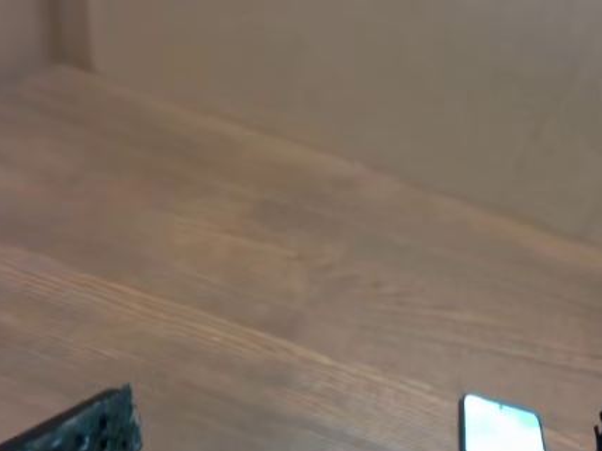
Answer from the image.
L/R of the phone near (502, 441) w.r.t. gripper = right
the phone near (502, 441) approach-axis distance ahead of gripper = 0.206m
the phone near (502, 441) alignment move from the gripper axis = 0.125m right and 0.242m down
